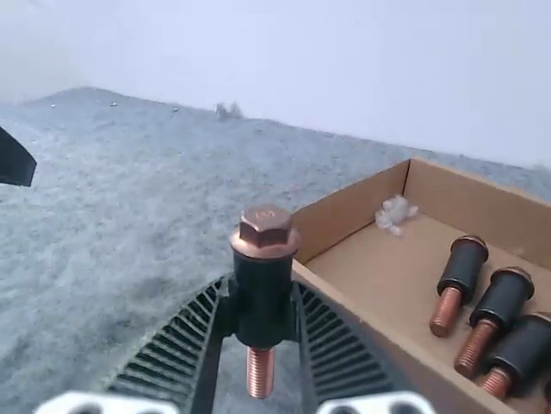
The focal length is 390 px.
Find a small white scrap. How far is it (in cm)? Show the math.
Location: (395, 212)
Edges: (382, 205), (403, 221)
Apparent span = sqrt((403 - 382)^2 + (221 - 205)^2) = 26 px
True span: about 1.9 cm
Depth = focal length * true span / apparent span = 390 * 1.9 / 26 = 28.5 cm
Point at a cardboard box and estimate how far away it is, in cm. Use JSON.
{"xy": [344, 212], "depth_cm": 25.0}
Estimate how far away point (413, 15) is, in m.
0.376
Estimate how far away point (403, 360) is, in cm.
13.3
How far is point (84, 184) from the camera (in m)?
0.332
